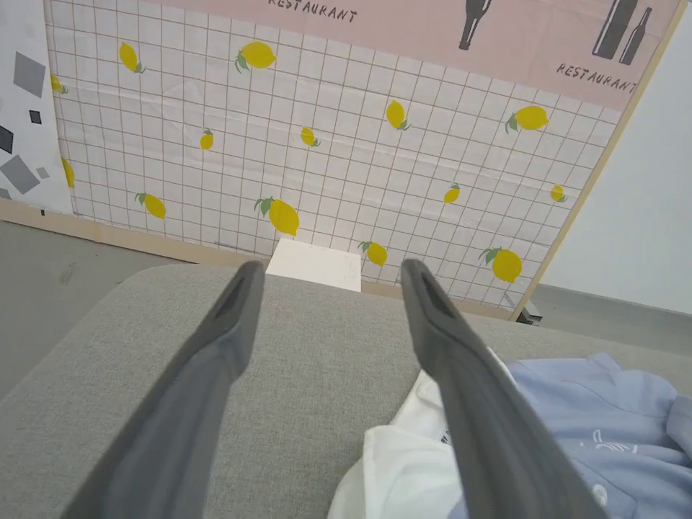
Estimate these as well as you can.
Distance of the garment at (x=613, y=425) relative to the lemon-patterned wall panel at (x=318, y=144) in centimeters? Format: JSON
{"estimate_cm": 65.0}
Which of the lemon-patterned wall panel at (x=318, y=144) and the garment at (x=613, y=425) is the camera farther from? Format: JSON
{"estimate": "lemon-patterned wall panel"}
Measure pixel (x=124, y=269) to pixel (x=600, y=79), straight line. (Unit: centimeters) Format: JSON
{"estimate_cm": 109.6}
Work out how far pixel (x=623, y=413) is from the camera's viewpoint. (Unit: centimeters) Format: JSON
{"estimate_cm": 32.7}
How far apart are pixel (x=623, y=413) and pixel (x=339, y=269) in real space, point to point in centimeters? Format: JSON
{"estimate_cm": 56.7}
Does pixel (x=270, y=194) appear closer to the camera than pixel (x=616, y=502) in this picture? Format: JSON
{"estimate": false}
